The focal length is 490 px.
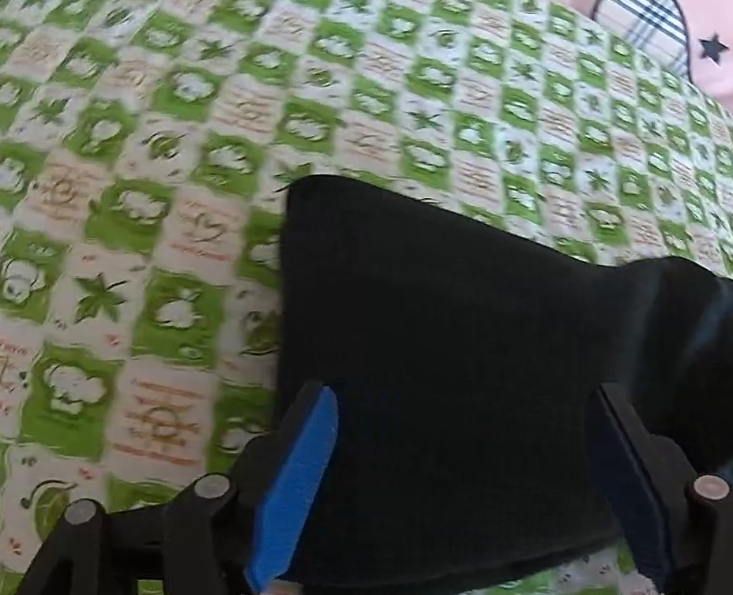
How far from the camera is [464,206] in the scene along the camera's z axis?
30.5cm

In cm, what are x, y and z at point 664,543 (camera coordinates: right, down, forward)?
(4.5, 4.1, 6.0)

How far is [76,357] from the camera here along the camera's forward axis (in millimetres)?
179

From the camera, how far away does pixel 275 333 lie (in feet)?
0.718

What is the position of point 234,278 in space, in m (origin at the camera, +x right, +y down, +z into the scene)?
(-0.063, -0.008, 0.225)

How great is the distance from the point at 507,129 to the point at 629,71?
0.711 feet

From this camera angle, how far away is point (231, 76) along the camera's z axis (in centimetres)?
28.3

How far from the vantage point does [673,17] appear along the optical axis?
0.431 metres

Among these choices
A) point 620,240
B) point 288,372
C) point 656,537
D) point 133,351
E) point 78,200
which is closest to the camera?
point 656,537

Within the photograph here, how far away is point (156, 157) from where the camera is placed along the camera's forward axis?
242 mm

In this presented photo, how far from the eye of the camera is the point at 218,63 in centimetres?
28.5

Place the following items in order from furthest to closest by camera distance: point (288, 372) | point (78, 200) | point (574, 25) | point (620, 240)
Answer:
point (574, 25), point (620, 240), point (78, 200), point (288, 372)

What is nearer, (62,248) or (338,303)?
(338,303)

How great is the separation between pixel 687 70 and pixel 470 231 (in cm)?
53.5

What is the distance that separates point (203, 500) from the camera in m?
0.076

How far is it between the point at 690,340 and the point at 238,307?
206 millimetres

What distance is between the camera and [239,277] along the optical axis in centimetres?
22.6

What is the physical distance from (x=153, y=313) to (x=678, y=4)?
0.620 m

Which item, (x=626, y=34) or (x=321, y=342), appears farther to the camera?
(x=626, y=34)

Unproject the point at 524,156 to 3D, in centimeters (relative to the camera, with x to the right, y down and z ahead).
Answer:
(12.4, -11.3, 36.2)

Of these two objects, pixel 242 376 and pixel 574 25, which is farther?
pixel 574 25

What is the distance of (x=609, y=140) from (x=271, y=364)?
372 mm

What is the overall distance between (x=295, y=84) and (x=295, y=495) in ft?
0.912
